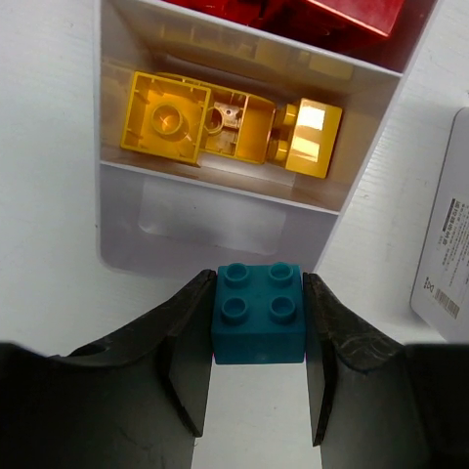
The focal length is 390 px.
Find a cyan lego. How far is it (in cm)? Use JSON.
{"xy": [259, 327], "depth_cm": 12.9}
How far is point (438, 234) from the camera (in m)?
0.25
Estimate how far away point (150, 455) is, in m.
0.07
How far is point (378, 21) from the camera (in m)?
0.10
